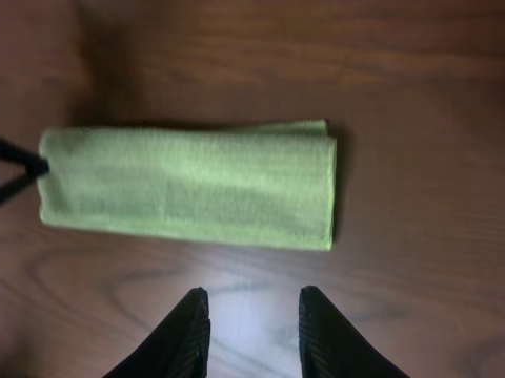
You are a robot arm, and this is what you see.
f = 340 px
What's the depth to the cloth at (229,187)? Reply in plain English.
Seen from the camera, the cloth at (229,187) lies at a depth of 31.0 cm.
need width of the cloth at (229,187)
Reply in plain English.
The cloth at (229,187) is approximately 10.2 cm in width.
